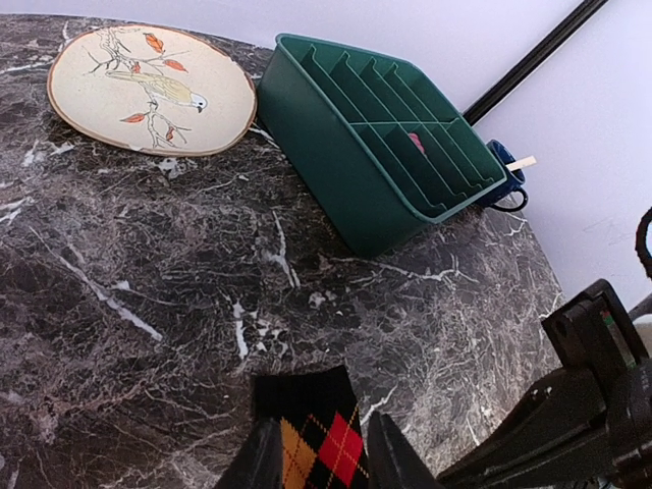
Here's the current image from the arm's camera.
Between point (x=547, y=363) and point (x=147, y=463), which is further from where the shot was taken?
Point (x=547, y=363) is the more distant one.
how much further back is point (x=257, y=130) compared to point (x=143, y=451)
Something like 18.4 centimeters.
What depth would a depth sensor at the camera report for point (x=130, y=431)?
15.6 centimeters from the camera.
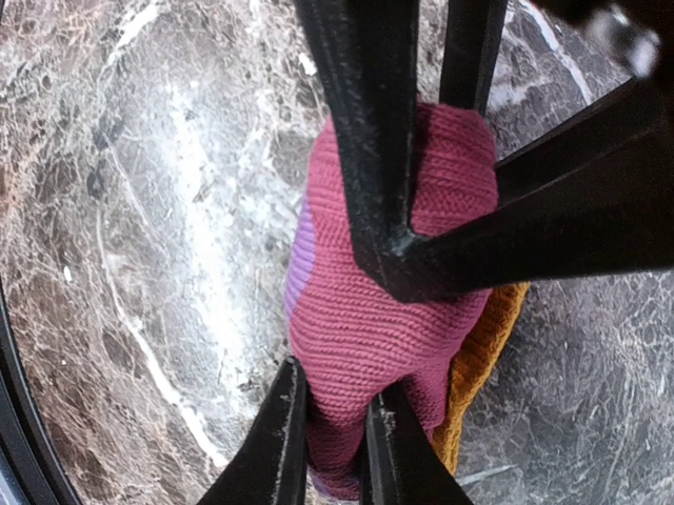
Between point (x=228, y=118) and point (x=361, y=320), which is further from where the shot was taken?
Point (x=228, y=118) is the more distant one.
how much further back is point (x=156, y=384) compared to point (x=544, y=157)
Something like 4.0 centimeters.
What depth would a depth sensor at the camera report for point (x=530, y=279)?
4.5 centimeters from the camera.
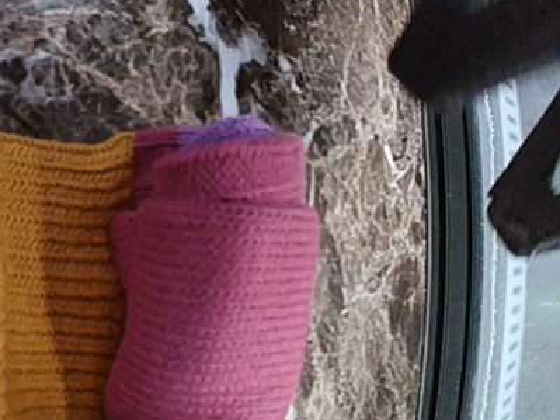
Between point (x=491, y=358) and point (x=501, y=187), which is further from where the shot was taken?
Point (x=491, y=358) is the more distant one.
how much further back is point (x=345, y=122) compared to point (x=211, y=11)
Something like 3.6 centimeters.
What depth would a depth sensor at the camera report for point (x=364, y=294)?
15.6 centimeters from the camera.
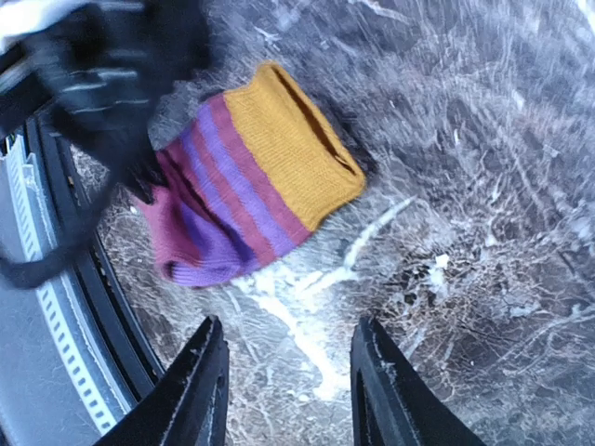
Between point (x=382, y=108) and point (x=11, y=168), which is further from where the shot was taken?
Point (x=11, y=168) is the more distant one.
What depth would a depth sensor at the camera report for point (x=449, y=81)?
13.1 centimeters from the camera.
